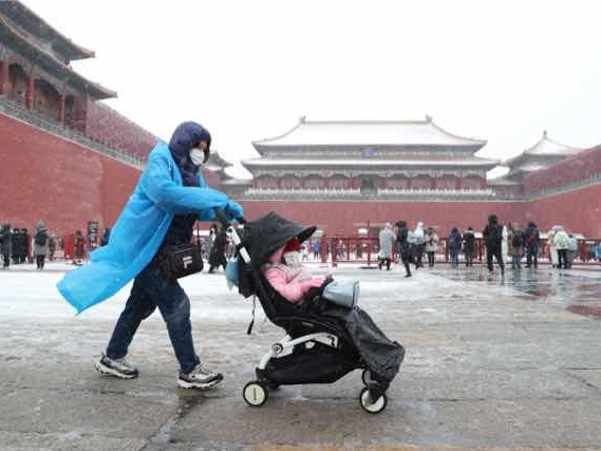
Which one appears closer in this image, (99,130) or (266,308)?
(266,308)

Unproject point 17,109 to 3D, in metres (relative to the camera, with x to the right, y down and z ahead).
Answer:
(-8.98, -3.69, 16.68)

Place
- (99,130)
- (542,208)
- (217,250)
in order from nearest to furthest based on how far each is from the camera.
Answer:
(217,250) < (99,130) < (542,208)

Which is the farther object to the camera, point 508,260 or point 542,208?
point 542,208

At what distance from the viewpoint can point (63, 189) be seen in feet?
62.9

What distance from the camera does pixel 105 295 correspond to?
2.45m

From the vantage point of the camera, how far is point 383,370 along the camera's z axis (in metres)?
2.13

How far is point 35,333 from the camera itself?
12.5 ft

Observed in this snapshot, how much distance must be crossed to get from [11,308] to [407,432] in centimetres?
453

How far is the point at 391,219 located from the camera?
107 feet

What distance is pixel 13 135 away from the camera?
54.2ft

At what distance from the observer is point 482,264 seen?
51.2 feet

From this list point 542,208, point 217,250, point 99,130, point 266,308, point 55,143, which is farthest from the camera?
point 542,208

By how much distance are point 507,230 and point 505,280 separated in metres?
9.40

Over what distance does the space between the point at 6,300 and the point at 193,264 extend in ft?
14.2

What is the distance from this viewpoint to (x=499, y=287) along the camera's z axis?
7683 millimetres

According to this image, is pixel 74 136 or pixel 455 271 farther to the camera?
pixel 74 136

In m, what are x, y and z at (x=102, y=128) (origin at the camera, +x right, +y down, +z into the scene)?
(-8.98, -4.42, 23.95)

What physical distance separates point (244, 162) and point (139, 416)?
1250 inches

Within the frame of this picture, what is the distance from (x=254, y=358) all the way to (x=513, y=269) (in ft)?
35.2

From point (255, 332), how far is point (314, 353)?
176cm

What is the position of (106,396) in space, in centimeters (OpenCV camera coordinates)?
(-86, 76, 233)

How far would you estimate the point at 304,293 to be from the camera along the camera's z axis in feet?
7.45
